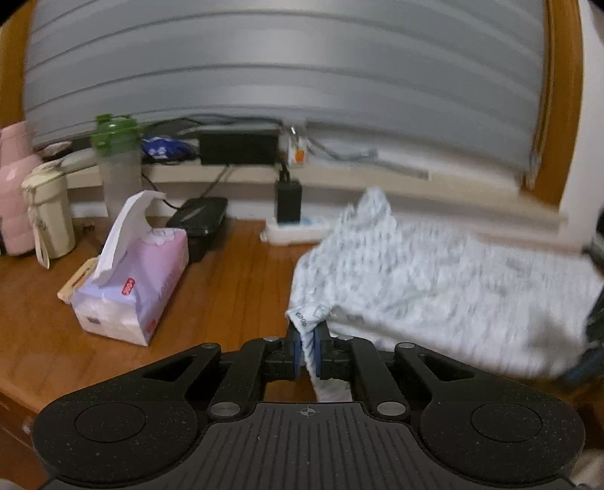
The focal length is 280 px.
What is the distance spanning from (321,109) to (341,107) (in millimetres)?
40

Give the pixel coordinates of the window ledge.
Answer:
[339,175]

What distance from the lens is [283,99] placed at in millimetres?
469

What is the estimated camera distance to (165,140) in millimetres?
435

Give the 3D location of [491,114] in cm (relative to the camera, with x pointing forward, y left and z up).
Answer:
(49.7, -42.4, 33.4)

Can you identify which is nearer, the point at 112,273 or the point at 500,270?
the point at 112,273

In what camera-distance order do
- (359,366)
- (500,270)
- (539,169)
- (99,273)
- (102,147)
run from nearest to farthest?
(359,366)
(99,273)
(102,147)
(500,270)
(539,169)

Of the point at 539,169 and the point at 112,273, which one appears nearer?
the point at 112,273

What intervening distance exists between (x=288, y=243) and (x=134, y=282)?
26.0 cm

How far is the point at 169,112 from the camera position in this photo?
45.1cm

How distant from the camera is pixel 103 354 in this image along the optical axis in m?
0.225

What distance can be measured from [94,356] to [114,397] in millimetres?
247

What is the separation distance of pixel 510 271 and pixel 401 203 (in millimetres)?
262

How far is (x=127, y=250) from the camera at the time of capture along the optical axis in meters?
0.257

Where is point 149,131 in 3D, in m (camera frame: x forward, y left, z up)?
(0.442, 0.308, 0.244)

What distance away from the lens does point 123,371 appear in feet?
0.711

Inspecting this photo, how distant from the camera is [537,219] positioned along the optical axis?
57.3cm

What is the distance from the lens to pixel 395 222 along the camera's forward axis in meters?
0.462
